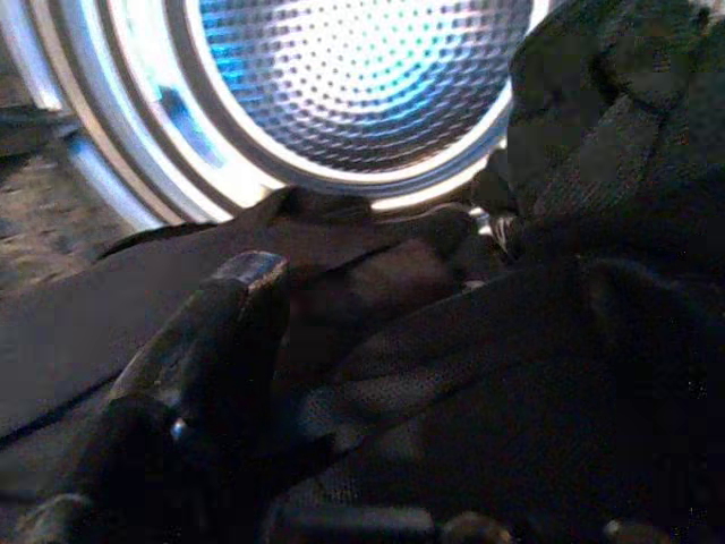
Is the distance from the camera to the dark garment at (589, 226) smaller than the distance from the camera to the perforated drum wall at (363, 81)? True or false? true
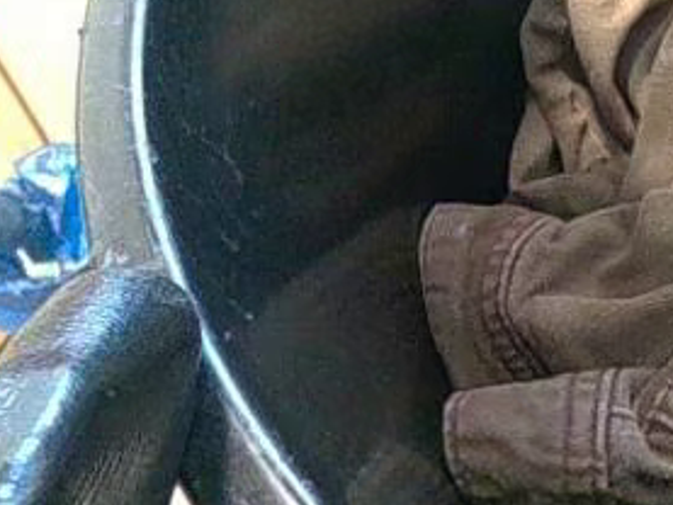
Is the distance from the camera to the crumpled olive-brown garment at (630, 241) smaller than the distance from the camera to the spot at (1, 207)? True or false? true
